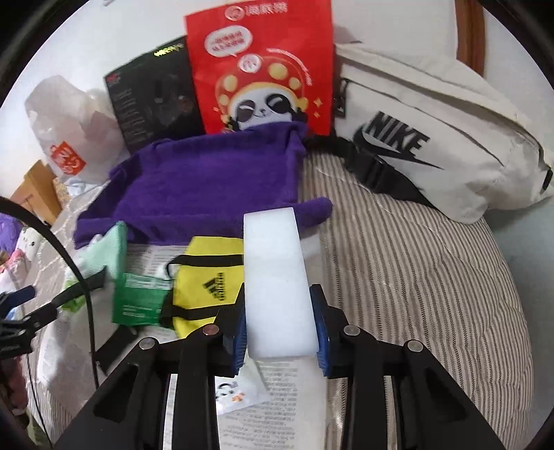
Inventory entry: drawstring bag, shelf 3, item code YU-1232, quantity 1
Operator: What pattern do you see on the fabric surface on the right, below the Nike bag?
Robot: Thin stripes
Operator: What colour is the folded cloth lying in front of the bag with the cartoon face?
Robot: Purple
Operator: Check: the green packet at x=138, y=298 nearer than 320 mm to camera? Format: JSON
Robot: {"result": true}
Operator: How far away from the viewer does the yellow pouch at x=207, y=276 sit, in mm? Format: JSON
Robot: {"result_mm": 168}
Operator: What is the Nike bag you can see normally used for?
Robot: It is used for carrying belongings such as clothes or shoes.
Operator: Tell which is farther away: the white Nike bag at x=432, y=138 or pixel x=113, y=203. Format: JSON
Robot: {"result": "pixel x=113, y=203"}
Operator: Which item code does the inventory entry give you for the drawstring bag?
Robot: YU-1232
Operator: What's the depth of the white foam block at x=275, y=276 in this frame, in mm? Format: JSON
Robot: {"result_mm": 101}
